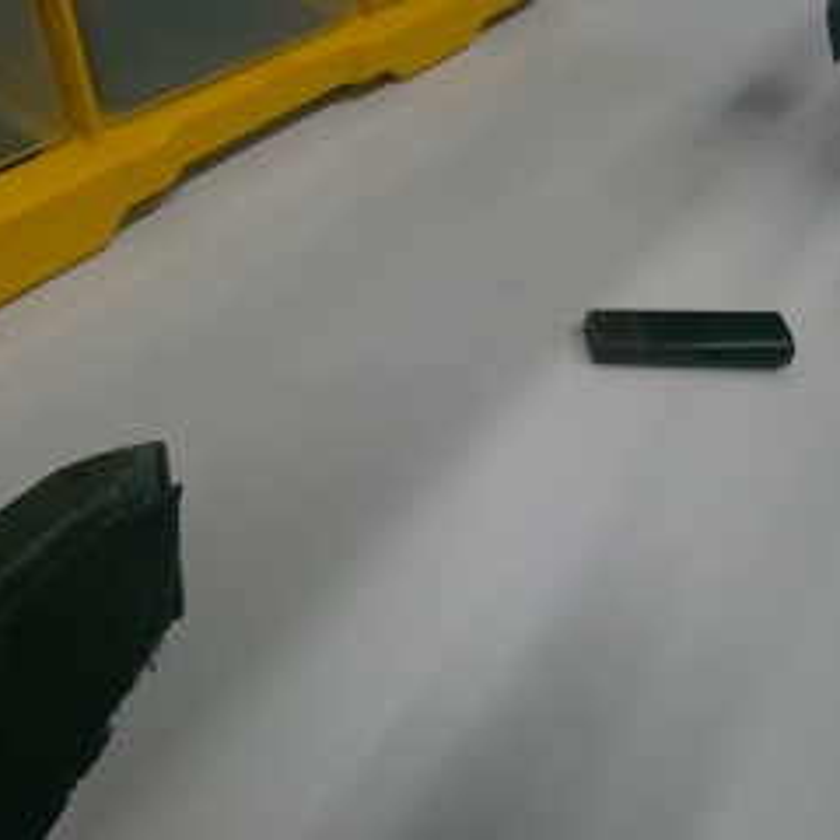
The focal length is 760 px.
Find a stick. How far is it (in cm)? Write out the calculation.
Location: (687, 334)
Edges: (586, 337), (792, 337)
Size in the image = 792 − 586 = 206 px
Real size ≈ 6.2 cm
Depth = focal length × real size / size in the image = 760 × 6.2 / 206 = 22.9 cm
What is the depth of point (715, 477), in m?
0.203
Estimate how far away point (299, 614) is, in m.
0.162
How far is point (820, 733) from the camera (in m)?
0.163
